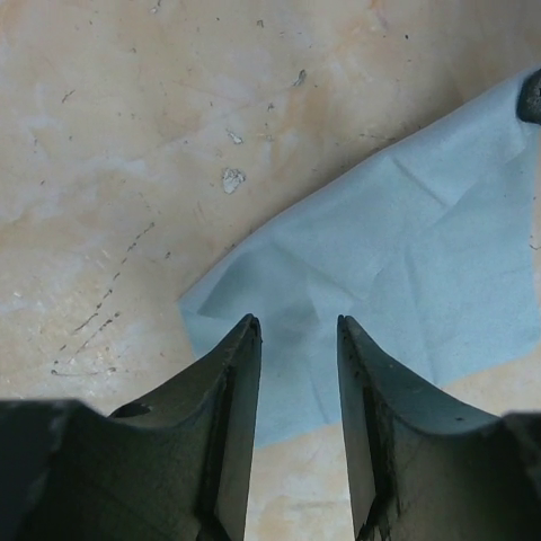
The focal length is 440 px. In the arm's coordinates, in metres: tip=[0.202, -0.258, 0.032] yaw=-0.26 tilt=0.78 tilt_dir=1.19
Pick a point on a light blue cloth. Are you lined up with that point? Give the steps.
Light blue cloth: pixel (411, 245)
Going straight down, the gripper lands at: (295, 318)
Gap right in the image: about 0.045 m
Gap up in the image: about 0.026 m
Image right, in the arm's axes = (cos(yaw), sin(yaw)) = (cos(-0.26), sin(-0.26)) = (0.966, -0.257)
Image up, in the arm's axes = (-sin(yaw), cos(yaw)) = (0.257, 0.966)
Move = gap right * image right + gap up * image up = 0.045 * (0.966, -0.257) + 0.026 * (0.257, 0.966) = (0.050, 0.014) m
Target = tip + move = (0.202, -0.258) + (0.050, 0.014) = (0.252, -0.244) m
Length of the move = sqrt(0.050^2 + 0.014^2) = 0.052 m
Lined up (within 0.02 m)? 0.052 >= 0.02, so no
